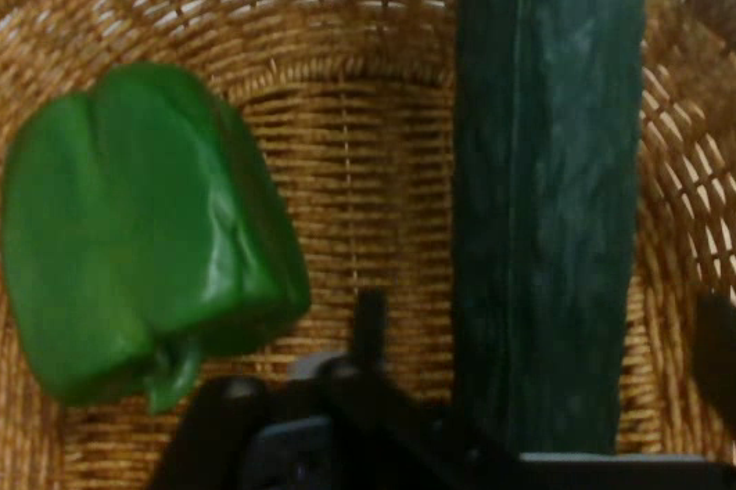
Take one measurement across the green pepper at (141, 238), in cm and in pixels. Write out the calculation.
Actual span ≈ 7.2 cm
Endpoints: (8, 298), (272, 181)
Span in pixels = √((272 − 8)² + (298 − 181)²) = 289 px
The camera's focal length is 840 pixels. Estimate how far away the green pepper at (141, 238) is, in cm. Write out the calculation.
Depth = focal length × actual span / span in pixels = 840 × 7.2 / 289 = 20.9 cm
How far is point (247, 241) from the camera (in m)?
0.200
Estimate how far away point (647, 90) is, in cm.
23.2
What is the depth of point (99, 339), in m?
0.193
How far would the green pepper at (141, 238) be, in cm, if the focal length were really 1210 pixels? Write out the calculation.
Depth = focal length × actual span / span in pixels = 1210 × 7.2 / 289 = 30.1 cm
